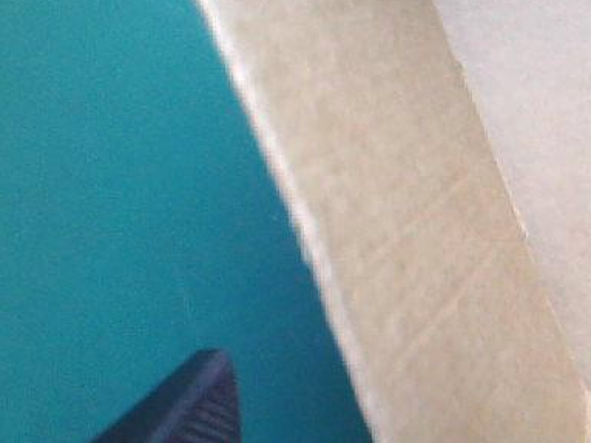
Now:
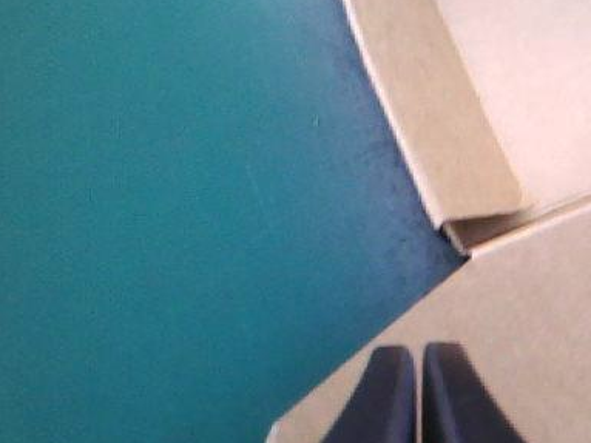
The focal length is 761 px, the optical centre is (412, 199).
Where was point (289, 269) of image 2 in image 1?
hidden
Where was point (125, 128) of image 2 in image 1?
[11, 219]
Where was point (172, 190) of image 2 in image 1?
[70, 312]
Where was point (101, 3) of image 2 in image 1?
out of view
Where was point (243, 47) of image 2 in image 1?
[174, 110]
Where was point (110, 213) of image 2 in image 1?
out of view
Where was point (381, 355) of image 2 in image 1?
on the gripper
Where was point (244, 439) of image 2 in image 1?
out of view
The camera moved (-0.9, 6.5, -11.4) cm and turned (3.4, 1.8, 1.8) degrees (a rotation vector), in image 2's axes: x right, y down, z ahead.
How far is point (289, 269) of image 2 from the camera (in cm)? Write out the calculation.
In image 1: hidden, so can't triangulate
Depth ≈ 36.7 cm
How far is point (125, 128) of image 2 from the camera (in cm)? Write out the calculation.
In image 1: (11, 219)
Lens distortion: small
With the camera's turn undone = (11, 219) rotated by (-3.4, -1.8, -1.8) degrees = (-20, 278)
Disparity in y = 278 − 128 = 150 px
Pixels from centre = 278 − 199 = 79 px
Depth = (focal length × move down − pixels from centre × move ahead) ÷ disparity = (761 × 6.5 − 79 × (-11.4)) ÷ 150 = (4946.5 − (-900.6)) ÷ 150 = 5847.1 ÷ 150 = 39.0 cm
